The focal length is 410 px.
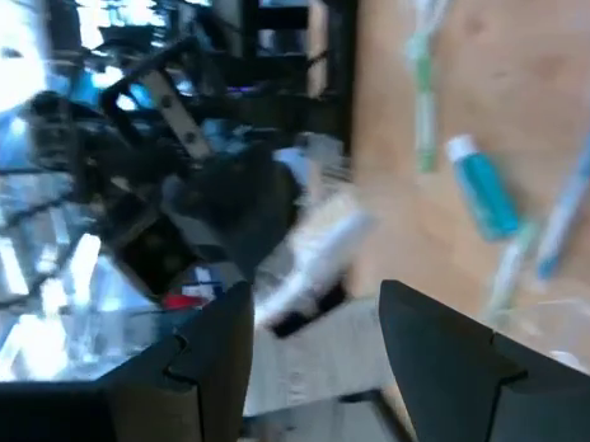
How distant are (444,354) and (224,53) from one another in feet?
3.429

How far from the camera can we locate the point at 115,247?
0.736 feet

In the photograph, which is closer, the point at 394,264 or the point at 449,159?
the point at 449,159

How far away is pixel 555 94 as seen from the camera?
10.86 inches

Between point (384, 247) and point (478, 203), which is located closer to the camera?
point (478, 203)

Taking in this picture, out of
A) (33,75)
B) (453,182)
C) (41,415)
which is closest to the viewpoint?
(41,415)

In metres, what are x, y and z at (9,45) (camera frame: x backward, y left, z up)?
(-3.450, 2.487, 1.536)

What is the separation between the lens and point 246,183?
0.194m

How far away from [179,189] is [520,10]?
10.66 inches

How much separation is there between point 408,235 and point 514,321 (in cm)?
15.7

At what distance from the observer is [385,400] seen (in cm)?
56.0

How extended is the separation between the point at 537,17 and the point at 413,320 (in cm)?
28.7

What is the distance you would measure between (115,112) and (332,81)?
0.419 metres

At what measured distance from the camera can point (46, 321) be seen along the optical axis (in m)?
4.420

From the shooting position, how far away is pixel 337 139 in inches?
22.60

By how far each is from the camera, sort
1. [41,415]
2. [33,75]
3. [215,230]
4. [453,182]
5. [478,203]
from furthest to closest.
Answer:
1. [33,75]
2. [453,182]
3. [478,203]
4. [215,230]
5. [41,415]

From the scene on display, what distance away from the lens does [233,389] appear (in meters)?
0.080

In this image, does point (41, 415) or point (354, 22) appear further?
point (354, 22)

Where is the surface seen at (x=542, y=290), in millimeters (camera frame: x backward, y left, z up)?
(-303, -178, -50)

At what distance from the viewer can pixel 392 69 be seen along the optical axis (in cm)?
46.0

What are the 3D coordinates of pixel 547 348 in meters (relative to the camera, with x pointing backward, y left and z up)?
(-0.305, -0.184, -0.093)

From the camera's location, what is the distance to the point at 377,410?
55.5cm

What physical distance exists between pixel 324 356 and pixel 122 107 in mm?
320
